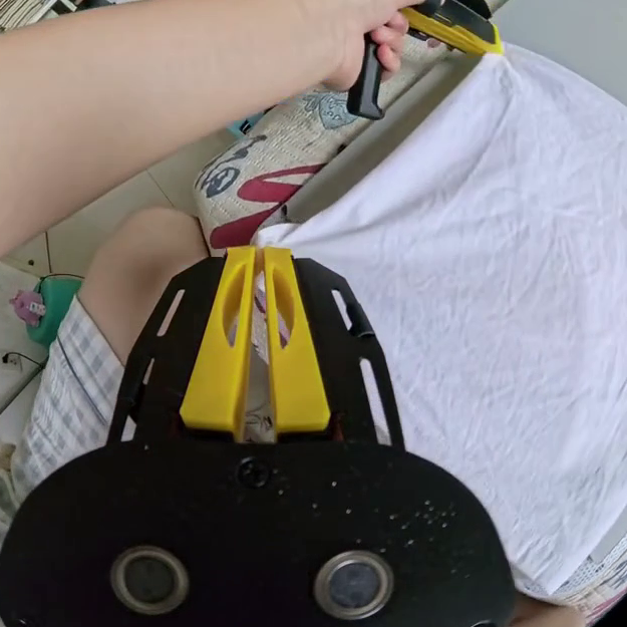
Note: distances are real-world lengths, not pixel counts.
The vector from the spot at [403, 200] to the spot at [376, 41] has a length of 140 mm.
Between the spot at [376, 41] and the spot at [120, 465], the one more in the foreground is the spot at [120, 465].
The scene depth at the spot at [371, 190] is 219 mm.
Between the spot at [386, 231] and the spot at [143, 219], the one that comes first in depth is the spot at [386, 231].
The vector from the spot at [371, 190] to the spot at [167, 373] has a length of 211 mm.
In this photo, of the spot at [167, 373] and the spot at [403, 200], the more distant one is the spot at [403, 200].
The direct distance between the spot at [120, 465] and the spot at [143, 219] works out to 345 mm.
